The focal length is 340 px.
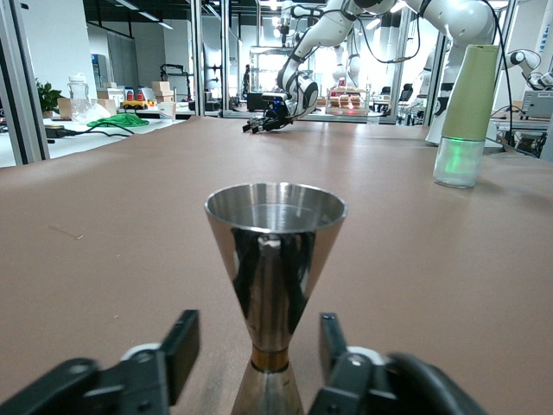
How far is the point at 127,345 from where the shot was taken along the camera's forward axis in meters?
0.208

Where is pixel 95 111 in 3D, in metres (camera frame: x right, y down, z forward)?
(-0.791, -0.431, 1.430)

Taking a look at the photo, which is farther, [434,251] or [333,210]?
[434,251]

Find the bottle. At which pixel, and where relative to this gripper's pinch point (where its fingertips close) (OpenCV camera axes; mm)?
(467, 104), offset (324, -241, 390)

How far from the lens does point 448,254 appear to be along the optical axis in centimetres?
34.2

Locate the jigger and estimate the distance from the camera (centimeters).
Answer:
(275, 234), 9.3 centimeters

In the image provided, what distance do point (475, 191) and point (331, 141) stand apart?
57.3cm

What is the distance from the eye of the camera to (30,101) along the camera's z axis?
55.0 centimetres

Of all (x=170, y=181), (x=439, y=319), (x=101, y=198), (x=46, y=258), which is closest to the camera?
(x=439, y=319)

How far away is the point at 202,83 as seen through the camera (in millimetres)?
1742

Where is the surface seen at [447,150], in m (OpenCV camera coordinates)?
(0.300, -0.108, 0.594)

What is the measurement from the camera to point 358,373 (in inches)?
4.17

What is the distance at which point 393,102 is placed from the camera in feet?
7.230

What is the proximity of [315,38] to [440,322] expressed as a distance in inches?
46.72

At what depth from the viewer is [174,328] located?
0.456 ft

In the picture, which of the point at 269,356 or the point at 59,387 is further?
the point at 269,356

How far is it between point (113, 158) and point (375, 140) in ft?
2.665

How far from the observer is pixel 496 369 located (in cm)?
19.9

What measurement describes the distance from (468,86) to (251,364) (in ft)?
1.930
